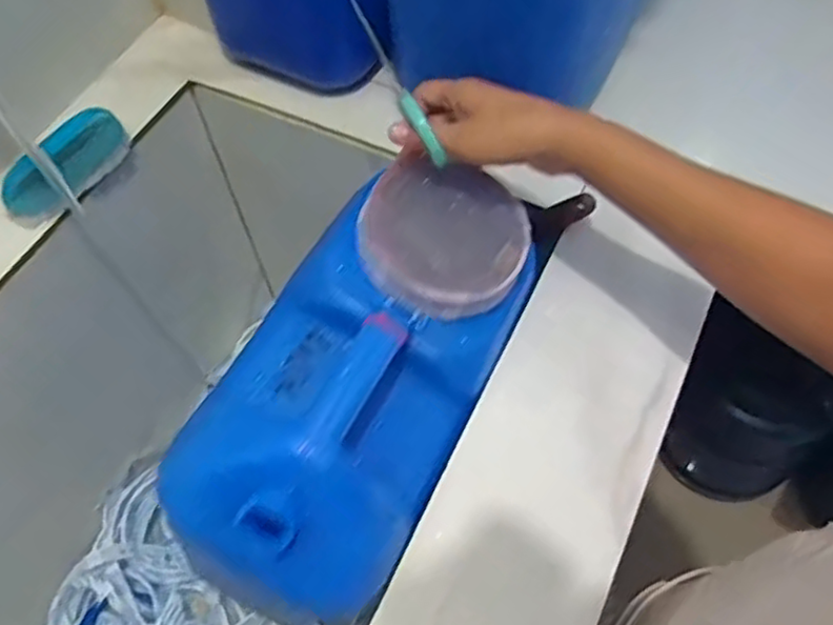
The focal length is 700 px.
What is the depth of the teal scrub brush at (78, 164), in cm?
62.1
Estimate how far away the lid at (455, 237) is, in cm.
50.2
